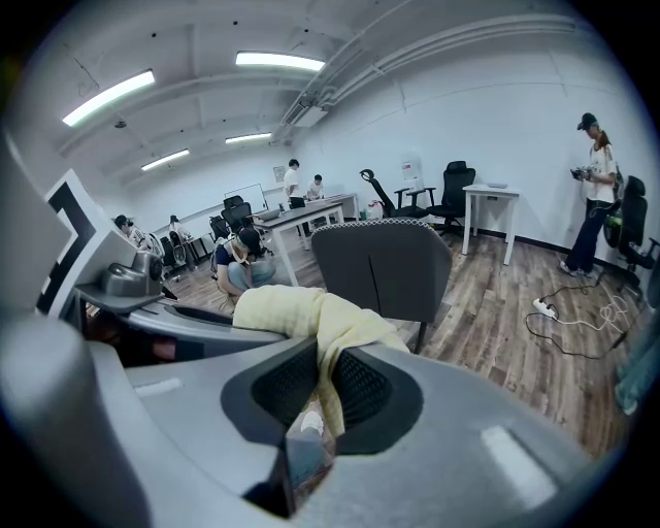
In camera coordinates, pixel (390, 146) has a depth of 235 centimeters.
The camera depth at pixel (241, 255) is 123 centimeters.
Measured from the camera, pixel (290, 136) is 435 centimeters away.
